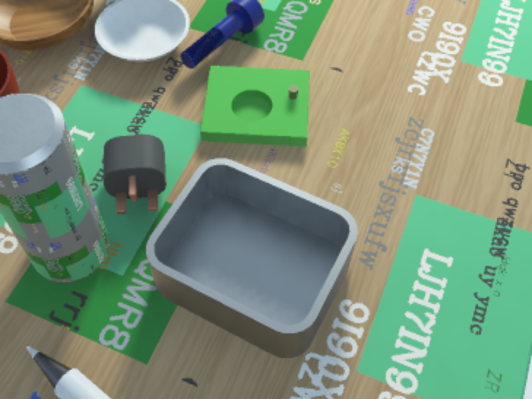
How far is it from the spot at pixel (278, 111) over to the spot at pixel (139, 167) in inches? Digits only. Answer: 4.7
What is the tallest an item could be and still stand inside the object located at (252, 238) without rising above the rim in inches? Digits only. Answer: 1.5
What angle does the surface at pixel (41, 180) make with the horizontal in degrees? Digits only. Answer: 90
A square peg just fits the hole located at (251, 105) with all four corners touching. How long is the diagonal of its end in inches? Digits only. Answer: 1.2
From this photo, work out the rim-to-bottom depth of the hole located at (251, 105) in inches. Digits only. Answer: 0.3
